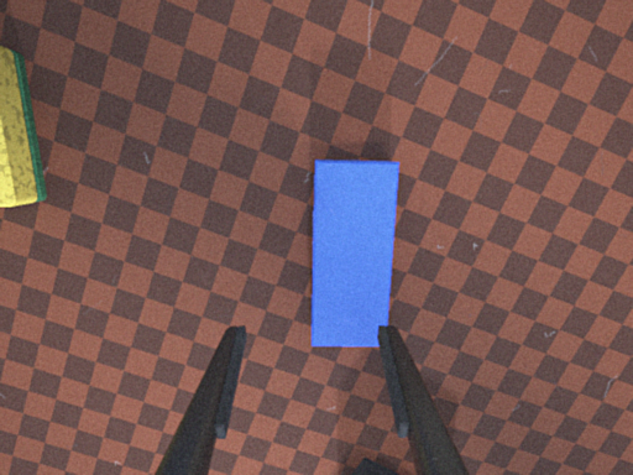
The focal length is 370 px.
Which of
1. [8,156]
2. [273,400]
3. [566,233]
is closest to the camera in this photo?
[8,156]

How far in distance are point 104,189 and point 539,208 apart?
0.240 m

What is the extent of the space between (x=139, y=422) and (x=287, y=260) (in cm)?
14.3

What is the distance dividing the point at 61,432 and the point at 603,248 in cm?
34.9

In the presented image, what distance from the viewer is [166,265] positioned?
20.8 cm

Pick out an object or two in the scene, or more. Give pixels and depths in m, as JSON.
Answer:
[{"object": "block", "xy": [352, 250], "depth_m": 0.184}]

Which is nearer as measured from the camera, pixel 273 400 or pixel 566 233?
pixel 566 233

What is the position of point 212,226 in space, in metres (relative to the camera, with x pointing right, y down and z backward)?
(-0.058, -0.006, -0.204)

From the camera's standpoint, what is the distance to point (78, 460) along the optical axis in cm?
23.8

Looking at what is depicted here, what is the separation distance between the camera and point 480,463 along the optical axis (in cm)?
24.3

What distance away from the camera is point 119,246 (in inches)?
8.09

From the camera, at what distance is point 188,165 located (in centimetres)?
19.6

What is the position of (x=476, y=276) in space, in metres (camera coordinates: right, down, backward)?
(0.093, 0.023, -0.213)

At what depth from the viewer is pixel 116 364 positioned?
0.729 feet

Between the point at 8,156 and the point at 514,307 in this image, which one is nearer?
the point at 8,156

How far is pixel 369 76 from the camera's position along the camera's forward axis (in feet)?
0.614

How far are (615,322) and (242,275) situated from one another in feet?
0.739

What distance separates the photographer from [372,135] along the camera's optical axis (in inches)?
7.63
